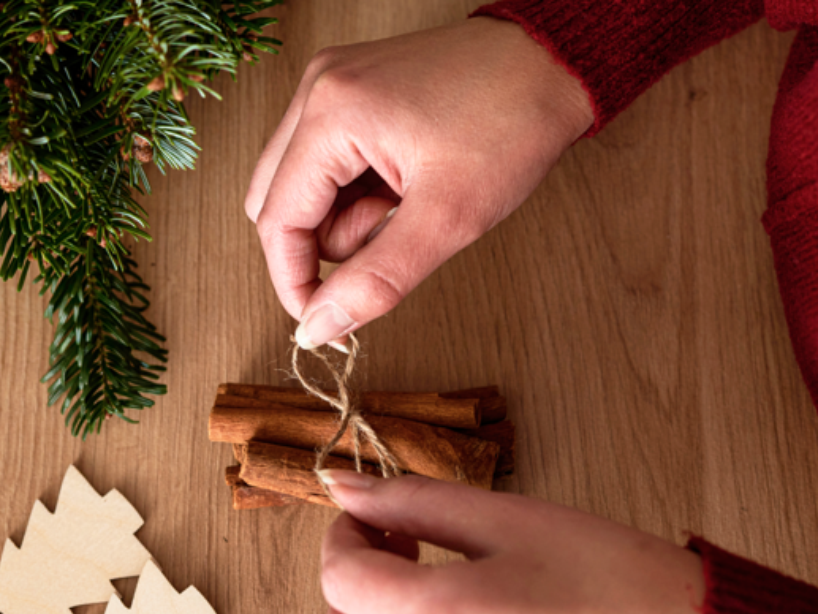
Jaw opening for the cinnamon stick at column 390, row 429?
approximately 1.1 cm
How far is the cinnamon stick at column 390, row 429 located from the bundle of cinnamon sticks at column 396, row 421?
approximately 0.3 cm
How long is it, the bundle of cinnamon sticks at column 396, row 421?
approximately 8.2 cm
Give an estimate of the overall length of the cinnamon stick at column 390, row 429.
approximately 7.7 cm
